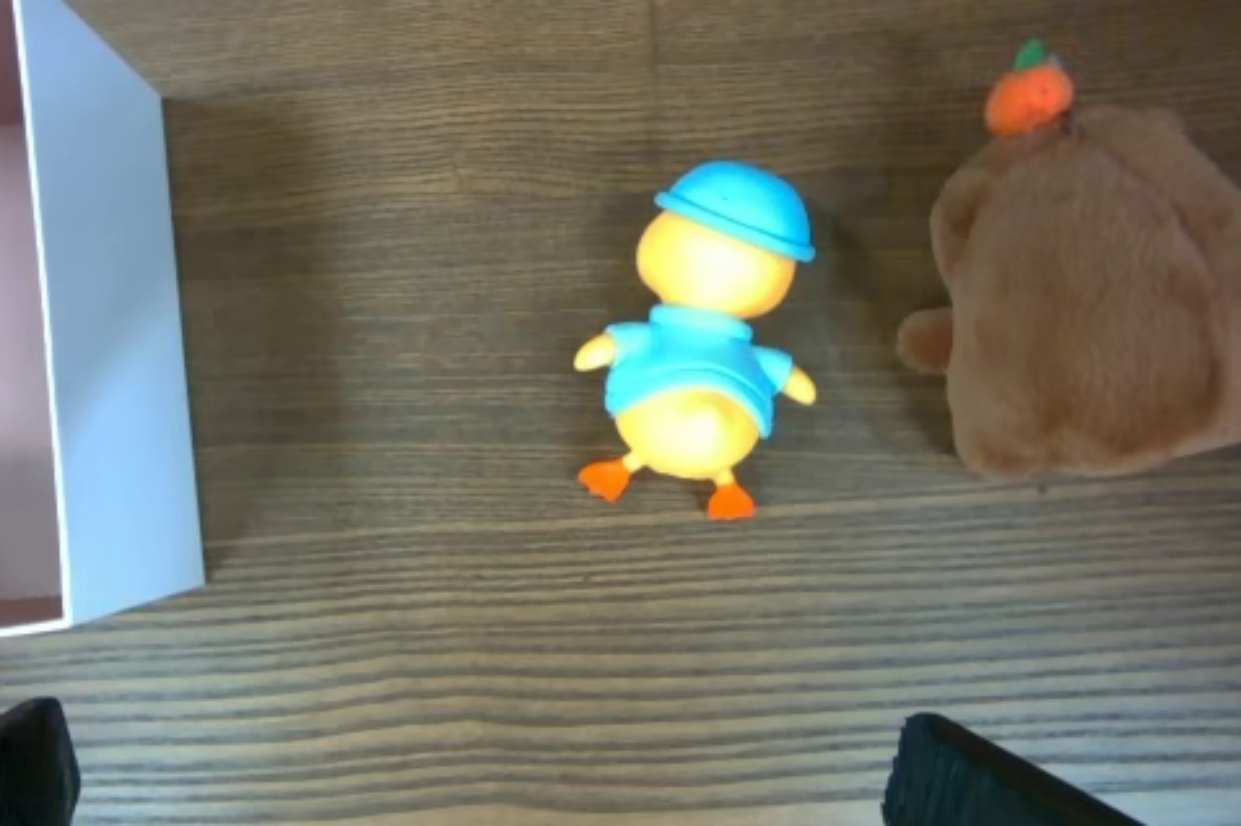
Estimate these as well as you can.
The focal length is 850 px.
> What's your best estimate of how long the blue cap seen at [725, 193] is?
4.3 centimeters
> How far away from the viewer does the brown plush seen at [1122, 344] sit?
22.4 centimeters
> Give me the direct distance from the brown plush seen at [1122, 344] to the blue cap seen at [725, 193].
11.6 centimeters
